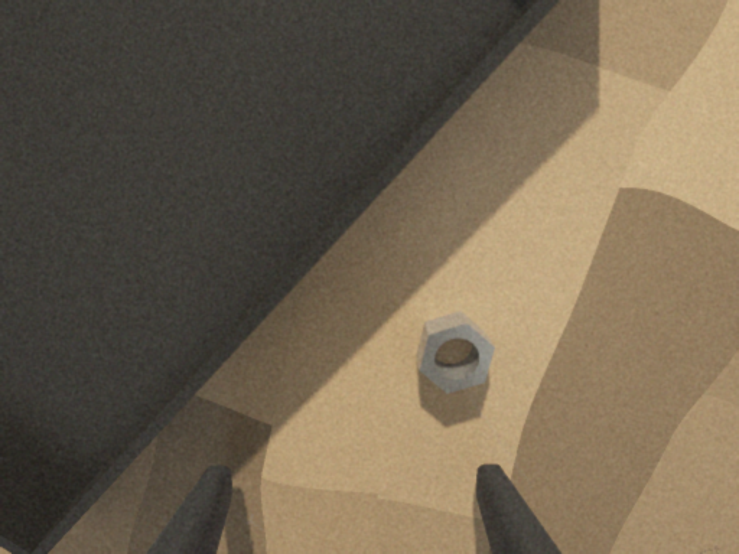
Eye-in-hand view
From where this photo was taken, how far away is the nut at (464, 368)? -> 5.1 inches.
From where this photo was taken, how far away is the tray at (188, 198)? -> 4.7 inches.
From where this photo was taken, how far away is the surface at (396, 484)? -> 5.7 inches.
